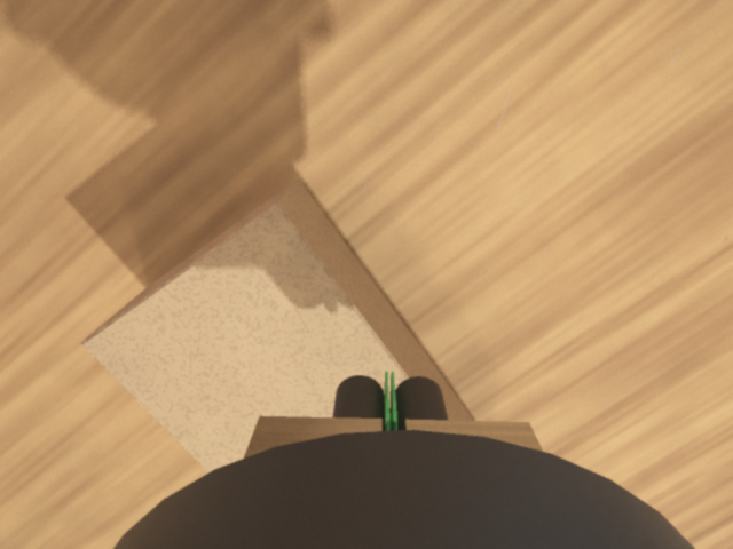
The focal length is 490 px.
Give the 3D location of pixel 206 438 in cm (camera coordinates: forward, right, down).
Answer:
(14.5, -4.7, 4.9)

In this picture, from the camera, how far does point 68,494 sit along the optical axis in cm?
20.7

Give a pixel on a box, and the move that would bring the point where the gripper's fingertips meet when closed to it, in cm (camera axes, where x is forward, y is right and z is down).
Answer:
[258,332], offset (2.4, -3.5, -1.4)

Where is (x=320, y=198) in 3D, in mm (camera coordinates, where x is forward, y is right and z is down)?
(168, -16, -26)

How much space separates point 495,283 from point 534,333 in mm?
26

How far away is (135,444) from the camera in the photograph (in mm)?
199

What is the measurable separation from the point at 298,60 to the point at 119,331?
0.319 ft

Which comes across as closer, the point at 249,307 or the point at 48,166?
the point at 249,307

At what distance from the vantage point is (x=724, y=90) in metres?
0.158

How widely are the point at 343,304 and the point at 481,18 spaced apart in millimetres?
99

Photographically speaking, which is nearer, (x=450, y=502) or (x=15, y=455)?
(x=450, y=502)

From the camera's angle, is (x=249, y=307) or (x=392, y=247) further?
(x=392, y=247)

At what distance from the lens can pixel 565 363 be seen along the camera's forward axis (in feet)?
0.622

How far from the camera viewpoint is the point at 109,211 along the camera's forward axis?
0.168 metres

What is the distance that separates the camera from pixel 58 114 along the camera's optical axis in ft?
0.518

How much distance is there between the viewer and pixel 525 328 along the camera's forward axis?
0.185m

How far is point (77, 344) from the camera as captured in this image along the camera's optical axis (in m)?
0.184
